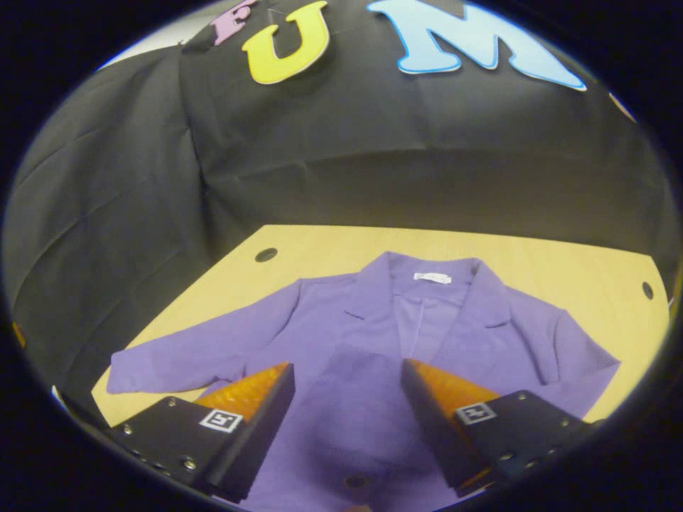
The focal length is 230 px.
- What's the distance from my viewpoint to the wooden table at pixel column 326, row 245? (Unit: cm)
= 47.6
- How much farther from the viewer is the surface at column 297, row 230 than the purple jacket at pixel column 433, row 334? (Unit: cm)
= 35.5
- does the surface at column 228, row 109 sit closer to the lens than the surface at column 342, row 414 does
= No
- Need to know the nearer one: the surface at column 198, row 393 or the surface at column 484, row 243.
= surface at column 198, row 393
- Let me know the depth of the surface at column 311, row 320. (Unit: cm)
= 28.8
